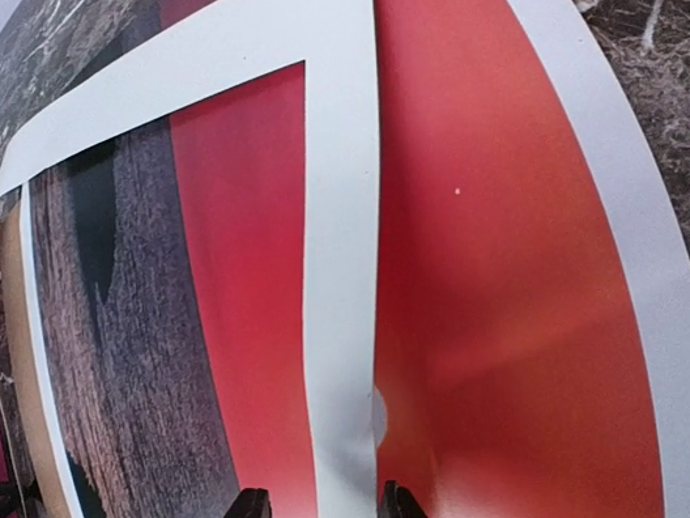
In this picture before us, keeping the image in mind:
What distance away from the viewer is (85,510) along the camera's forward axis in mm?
191

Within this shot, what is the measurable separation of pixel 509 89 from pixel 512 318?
59mm

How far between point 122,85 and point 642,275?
0.729 ft

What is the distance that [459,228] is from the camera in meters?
0.112

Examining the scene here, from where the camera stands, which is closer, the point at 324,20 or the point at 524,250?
the point at 524,250

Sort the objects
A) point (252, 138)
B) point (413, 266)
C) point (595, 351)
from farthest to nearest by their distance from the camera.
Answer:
point (252, 138), point (413, 266), point (595, 351)

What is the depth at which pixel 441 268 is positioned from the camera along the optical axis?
0.114 meters

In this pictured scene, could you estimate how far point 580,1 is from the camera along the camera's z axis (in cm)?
10.0

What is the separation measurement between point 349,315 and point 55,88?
0.844 feet

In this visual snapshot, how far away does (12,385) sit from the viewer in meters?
0.252

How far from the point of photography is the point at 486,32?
4.37 inches

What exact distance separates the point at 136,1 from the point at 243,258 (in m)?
0.171

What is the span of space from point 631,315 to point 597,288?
11 mm

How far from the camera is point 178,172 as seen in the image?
0.534 ft

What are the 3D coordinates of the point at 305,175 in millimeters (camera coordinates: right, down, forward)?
(-12, -25, 135)

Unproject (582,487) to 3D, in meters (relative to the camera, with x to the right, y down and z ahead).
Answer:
(0.060, 0.056, 0.091)

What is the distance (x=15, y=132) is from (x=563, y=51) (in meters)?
0.355

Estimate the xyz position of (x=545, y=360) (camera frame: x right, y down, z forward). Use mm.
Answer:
(49, 24, 100)

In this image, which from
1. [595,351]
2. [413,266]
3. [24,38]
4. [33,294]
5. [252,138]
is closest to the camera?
[595,351]

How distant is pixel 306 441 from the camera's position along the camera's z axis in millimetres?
128

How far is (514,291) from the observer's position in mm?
105

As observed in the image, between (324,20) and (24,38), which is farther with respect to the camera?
(24,38)
